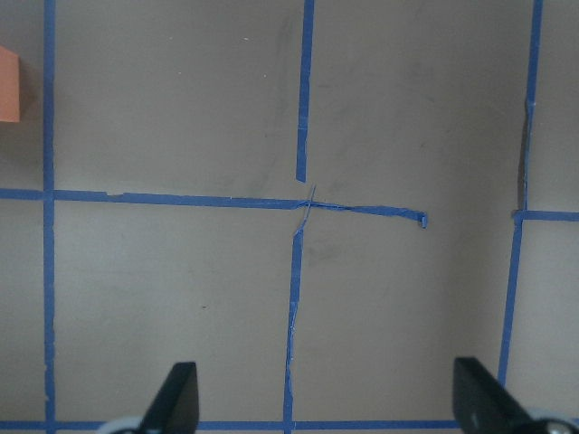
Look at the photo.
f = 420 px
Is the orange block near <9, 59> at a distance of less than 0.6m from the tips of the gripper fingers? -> Yes
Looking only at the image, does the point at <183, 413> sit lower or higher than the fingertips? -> Lower
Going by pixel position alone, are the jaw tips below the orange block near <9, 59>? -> Yes
